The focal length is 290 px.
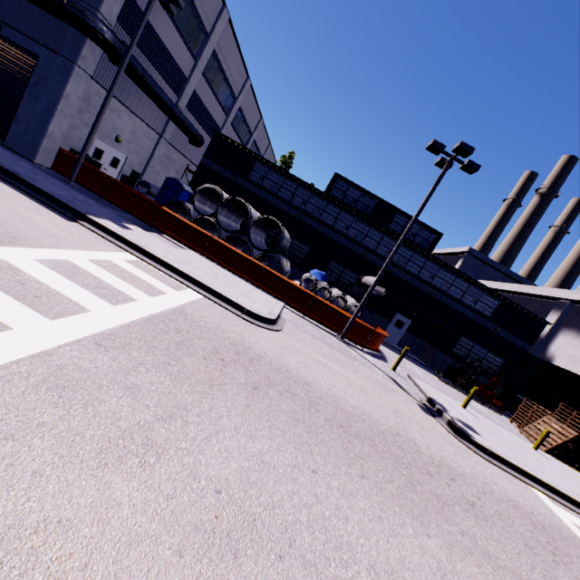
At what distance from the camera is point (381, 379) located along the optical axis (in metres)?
12.0

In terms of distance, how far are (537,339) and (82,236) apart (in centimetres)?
3072

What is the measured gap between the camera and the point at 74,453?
9.10 feet

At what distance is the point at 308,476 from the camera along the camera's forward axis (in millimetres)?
4227

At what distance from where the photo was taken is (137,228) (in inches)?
484

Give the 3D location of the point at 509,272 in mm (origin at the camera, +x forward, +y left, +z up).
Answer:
(41281, -31283, 2516)

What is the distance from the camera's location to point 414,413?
9.98 m

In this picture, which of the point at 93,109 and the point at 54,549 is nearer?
the point at 54,549

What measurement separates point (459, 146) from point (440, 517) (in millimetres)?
12969

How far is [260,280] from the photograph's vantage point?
14742 mm

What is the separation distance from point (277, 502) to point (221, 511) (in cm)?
79

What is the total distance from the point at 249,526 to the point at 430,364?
23.9 meters

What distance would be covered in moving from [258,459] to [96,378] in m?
2.42

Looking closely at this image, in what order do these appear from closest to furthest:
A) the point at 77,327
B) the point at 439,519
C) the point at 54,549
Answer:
the point at 54,549 < the point at 77,327 < the point at 439,519

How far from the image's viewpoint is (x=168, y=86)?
19.7 meters

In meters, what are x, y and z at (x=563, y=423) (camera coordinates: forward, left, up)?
(17.23, -16.24, -7.94)

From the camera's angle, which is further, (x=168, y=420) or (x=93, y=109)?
(x=93, y=109)

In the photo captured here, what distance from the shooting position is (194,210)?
58.5 feet

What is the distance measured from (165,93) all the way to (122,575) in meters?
22.3

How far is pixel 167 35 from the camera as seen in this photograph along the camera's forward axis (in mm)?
17531

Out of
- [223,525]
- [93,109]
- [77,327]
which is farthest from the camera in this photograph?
[93,109]

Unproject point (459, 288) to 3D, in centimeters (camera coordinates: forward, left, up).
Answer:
(2291, -1335, 11)

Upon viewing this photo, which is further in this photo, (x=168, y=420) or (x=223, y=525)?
(x=168, y=420)
